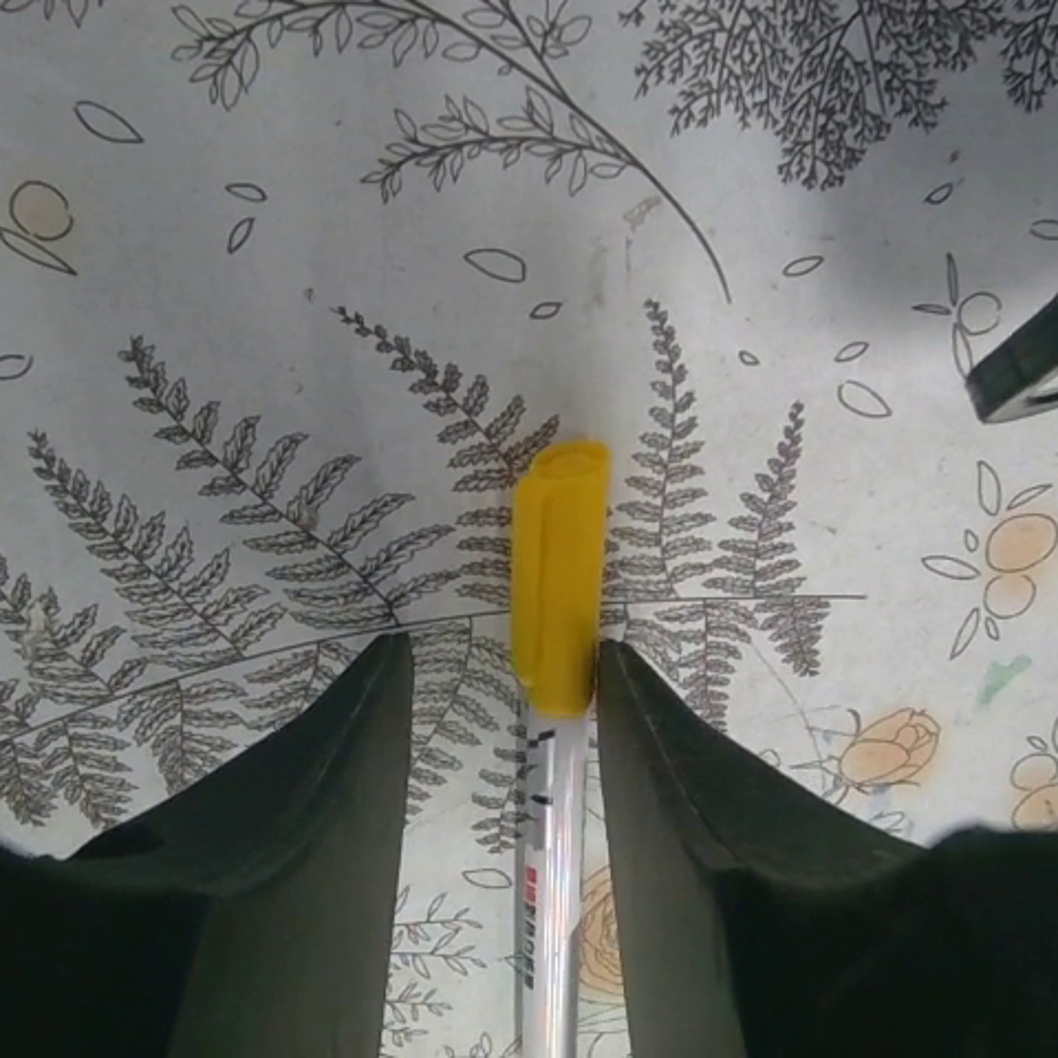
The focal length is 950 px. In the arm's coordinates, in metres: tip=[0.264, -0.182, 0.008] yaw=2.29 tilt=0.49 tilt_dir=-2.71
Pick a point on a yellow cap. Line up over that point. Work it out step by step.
Yellow cap: at (556, 574)
Spot straight below the gripper: (508, 658)
Gap right in the picture ≈ 0.007 m
Gap up in the picture ≈ 0.017 m
Picture right, in the arm's axes = (cos(yaw), sin(yaw)) = (cos(2.29), sin(2.29)) = (-0.659, 0.752)
Picture up, in the arm's axes = (-sin(yaw), cos(yaw)) = (-0.752, -0.659)
Move = gap right × picture right + gap up × picture up = 0.007 × (-0.659, 0.752) + 0.017 × (-0.752, -0.659) = (-0.017, -0.006) m
Goal = tip + move = (0.264, -0.182) + (-0.017, -0.006) = (0.247, -0.188) m
Distance to move = √((-0.017)² + (-0.006)²) = 0.018 m
Lined up already (within 0.02 m)? 0.018 < 0.02, so yes
